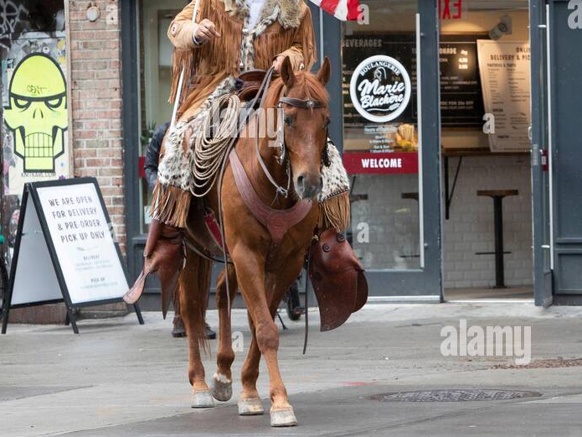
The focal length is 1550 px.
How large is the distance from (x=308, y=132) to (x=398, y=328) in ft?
21.9

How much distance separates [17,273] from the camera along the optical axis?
1541 cm

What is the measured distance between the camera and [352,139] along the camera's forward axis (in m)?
16.4

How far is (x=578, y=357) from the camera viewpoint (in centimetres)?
1200

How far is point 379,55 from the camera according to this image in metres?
16.3

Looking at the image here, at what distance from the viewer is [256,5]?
371 inches

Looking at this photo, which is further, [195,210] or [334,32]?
[334,32]

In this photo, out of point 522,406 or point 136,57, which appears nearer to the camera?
point 522,406

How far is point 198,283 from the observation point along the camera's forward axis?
9991mm

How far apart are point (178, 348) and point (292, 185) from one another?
546cm

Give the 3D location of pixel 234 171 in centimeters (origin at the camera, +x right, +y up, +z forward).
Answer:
(-32, 27, 879)

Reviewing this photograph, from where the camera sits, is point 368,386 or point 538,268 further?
point 538,268

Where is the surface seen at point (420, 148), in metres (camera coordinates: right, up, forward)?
(1.36, 0.73, 16.21)

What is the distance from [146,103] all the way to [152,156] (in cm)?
257

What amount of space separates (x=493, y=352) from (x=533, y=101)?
3.55 m

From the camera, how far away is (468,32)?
1709cm

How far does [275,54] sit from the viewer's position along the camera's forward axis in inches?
371

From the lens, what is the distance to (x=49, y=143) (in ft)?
55.5

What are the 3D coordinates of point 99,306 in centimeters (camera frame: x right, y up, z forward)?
(-203, -93, 1637)

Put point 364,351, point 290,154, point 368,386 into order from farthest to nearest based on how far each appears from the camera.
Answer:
point 364,351
point 368,386
point 290,154

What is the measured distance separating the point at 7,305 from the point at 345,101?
4.14 meters

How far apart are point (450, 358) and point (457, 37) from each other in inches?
218

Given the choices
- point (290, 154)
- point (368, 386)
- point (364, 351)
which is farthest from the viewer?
point (364, 351)
